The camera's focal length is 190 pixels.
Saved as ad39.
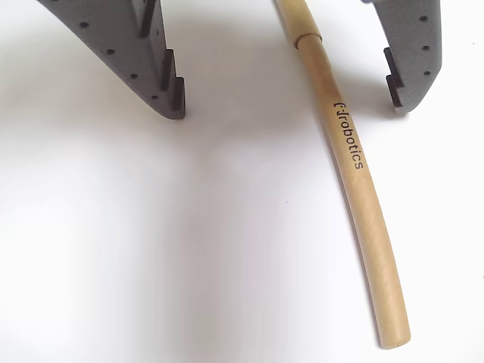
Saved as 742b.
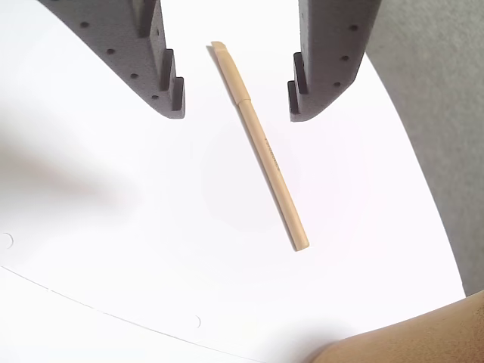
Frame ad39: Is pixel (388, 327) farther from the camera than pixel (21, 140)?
no
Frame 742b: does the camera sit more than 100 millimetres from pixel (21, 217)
yes
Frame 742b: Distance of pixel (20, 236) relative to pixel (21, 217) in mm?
Pixel (20, 236) lies at a distance from pixel (21, 217) of about 17 millimetres.
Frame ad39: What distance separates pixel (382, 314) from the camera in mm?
The depth of pixel (382, 314) is 83 millimetres.
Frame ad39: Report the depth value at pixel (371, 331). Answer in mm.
The distance from the camera to pixel (371, 331) comes out to 85 millimetres.
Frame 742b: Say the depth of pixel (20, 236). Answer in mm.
Pixel (20, 236) sits 161 millimetres from the camera.
